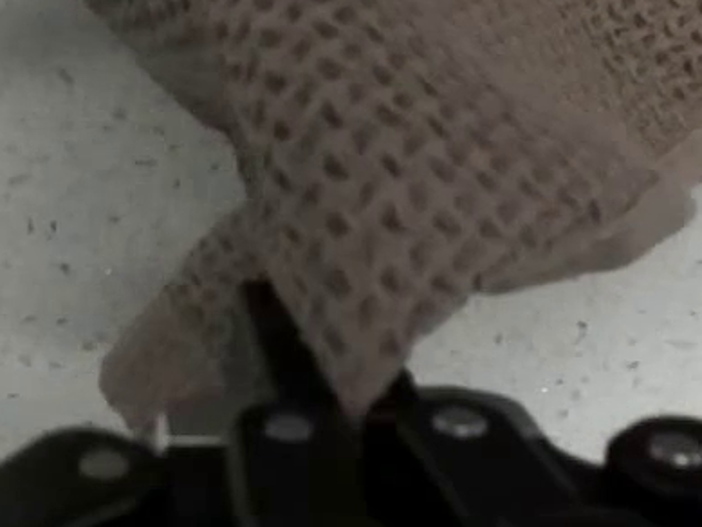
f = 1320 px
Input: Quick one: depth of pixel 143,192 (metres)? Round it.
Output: 0.27 m.
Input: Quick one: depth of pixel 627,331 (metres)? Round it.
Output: 0.30 m.
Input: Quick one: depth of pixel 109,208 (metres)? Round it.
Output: 0.27 m.
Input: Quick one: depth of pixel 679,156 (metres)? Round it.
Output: 0.27 m.
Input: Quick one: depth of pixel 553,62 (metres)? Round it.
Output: 0.25 m.
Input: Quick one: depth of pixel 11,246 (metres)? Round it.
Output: 0.27 m.
